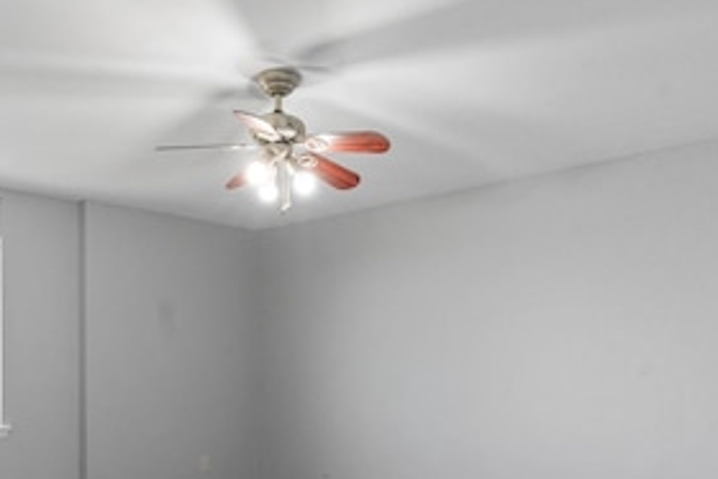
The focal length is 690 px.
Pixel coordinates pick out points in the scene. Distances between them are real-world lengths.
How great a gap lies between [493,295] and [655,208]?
1094 millimetres

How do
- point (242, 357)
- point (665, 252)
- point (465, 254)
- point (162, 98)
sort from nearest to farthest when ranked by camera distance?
point (162, 98)
point (665, 252)
point (465, 254)
point (242, 357)

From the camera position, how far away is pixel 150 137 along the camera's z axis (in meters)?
3.61

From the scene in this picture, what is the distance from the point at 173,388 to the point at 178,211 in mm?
1399

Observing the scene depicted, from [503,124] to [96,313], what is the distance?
3.14 m

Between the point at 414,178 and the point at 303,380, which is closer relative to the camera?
the point at 414,178

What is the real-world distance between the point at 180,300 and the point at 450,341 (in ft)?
7.24

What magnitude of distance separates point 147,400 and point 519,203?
308cm

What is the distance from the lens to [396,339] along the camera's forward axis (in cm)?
507

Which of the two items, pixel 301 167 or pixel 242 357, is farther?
pixel 242 357

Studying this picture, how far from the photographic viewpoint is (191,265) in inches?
221

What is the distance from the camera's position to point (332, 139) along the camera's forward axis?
2788 mm

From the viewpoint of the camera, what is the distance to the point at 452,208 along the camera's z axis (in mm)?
4905

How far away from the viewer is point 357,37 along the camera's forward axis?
2.62 meters

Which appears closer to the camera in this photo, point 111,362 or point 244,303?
point 111,362

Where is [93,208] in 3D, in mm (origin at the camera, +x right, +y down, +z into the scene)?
(-1951, -203, 5015)

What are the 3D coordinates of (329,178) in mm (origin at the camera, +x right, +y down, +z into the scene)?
(-143, -255, 3162)

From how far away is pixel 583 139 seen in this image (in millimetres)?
3876

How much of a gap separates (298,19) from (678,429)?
116 inches

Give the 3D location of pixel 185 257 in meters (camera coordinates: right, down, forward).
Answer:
(-1.42, 0.17, 5.59)

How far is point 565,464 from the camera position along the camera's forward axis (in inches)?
163

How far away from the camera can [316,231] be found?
5716 millimetres

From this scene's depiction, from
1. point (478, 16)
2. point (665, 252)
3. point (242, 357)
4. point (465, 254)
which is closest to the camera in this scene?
point (478, 16)
